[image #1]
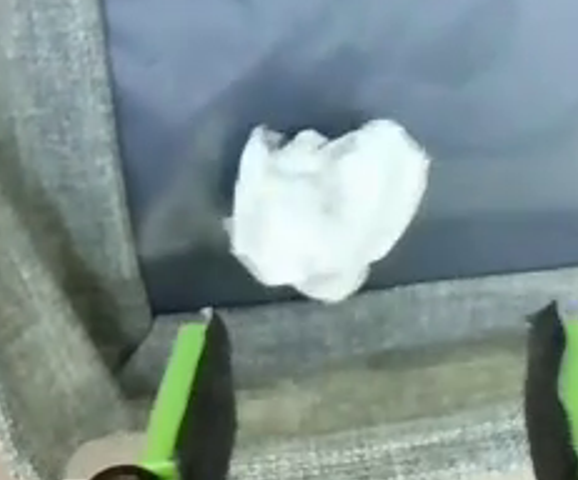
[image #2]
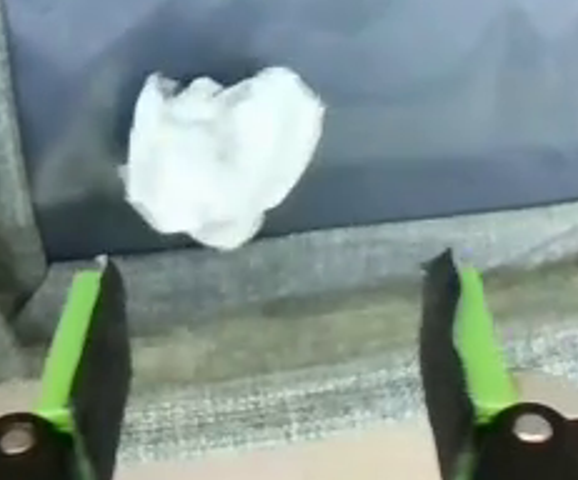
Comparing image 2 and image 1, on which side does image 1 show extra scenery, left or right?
left
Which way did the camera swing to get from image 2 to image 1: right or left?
left
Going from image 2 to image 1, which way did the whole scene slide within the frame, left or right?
right
